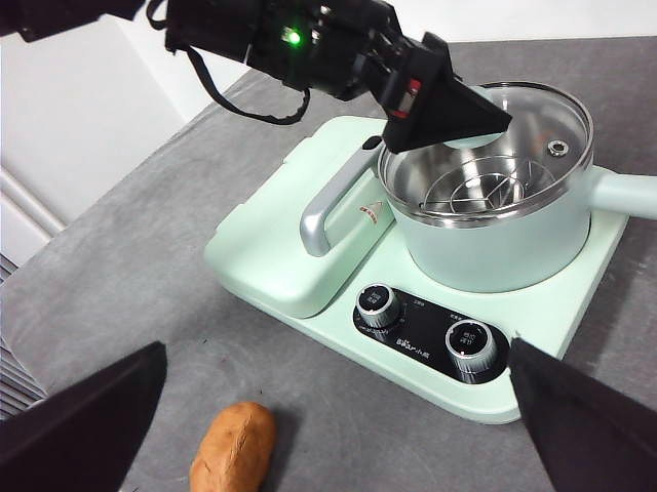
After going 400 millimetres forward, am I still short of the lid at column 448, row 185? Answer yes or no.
no
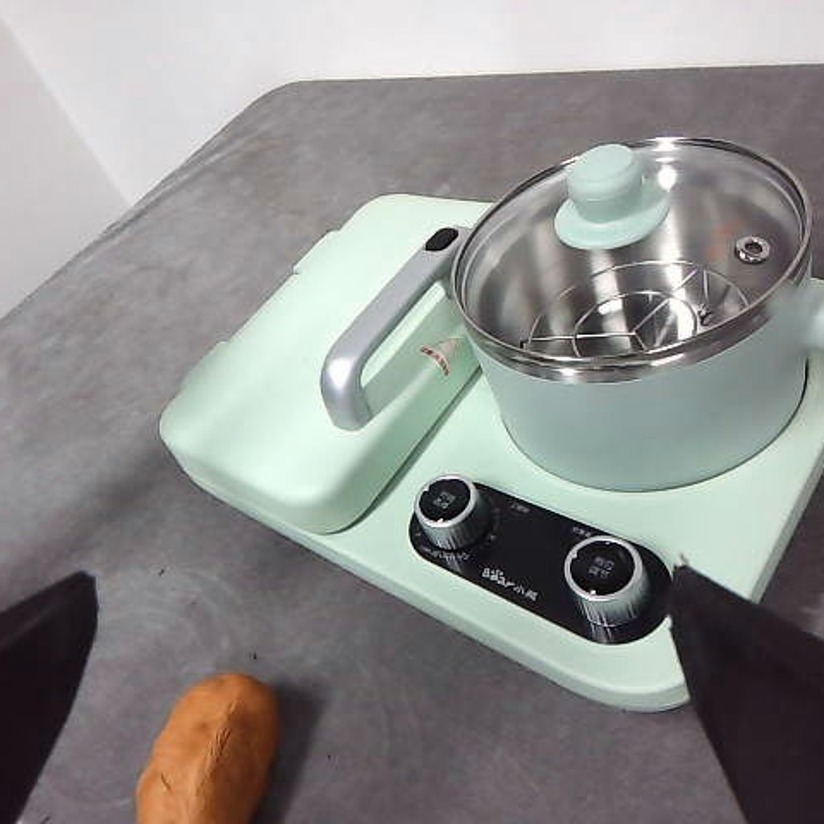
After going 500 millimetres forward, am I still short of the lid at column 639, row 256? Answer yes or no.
no
